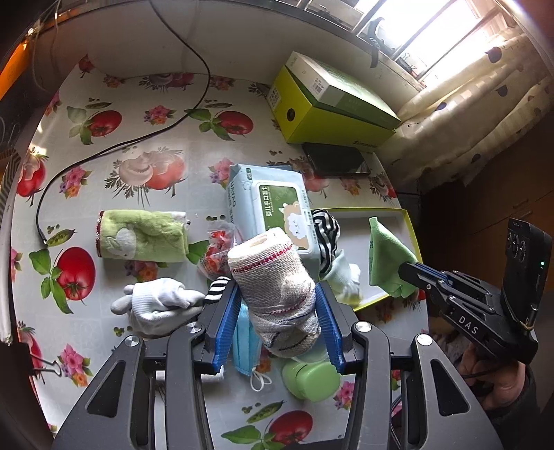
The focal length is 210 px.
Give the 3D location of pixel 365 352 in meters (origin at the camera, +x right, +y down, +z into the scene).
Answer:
(0.033, 0.043, 0.063)

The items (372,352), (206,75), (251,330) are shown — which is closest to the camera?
(372,352)

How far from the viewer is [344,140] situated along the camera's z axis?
41.4 centimetres

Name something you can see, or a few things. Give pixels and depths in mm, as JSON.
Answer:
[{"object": "white glove", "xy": [159, 305], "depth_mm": 173}, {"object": "table", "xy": [139, 166], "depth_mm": 251}, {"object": "green container", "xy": [312, 381], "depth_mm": 187}, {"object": "blue face mask", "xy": [244, 343], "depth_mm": 196}, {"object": "rolled beige cloth", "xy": [274, 277], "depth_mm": 106}]

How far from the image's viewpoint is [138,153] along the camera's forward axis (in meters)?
0.256

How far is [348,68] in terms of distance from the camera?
1.244 feet

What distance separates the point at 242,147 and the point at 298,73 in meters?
0.178

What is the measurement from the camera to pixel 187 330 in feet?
0.244

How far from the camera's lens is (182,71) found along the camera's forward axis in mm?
325

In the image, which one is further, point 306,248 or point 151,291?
point 306,248

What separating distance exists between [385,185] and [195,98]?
47.4 cm

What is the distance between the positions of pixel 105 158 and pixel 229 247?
0.793 feet

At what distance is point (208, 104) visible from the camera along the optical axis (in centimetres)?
34.2

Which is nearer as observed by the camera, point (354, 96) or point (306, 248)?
point (306, 248)

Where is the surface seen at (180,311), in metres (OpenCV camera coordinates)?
(-0.094, 0.078, 0.186)

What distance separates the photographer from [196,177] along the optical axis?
0.926 feet

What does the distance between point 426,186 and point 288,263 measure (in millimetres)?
1020

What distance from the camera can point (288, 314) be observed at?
0.108 metres
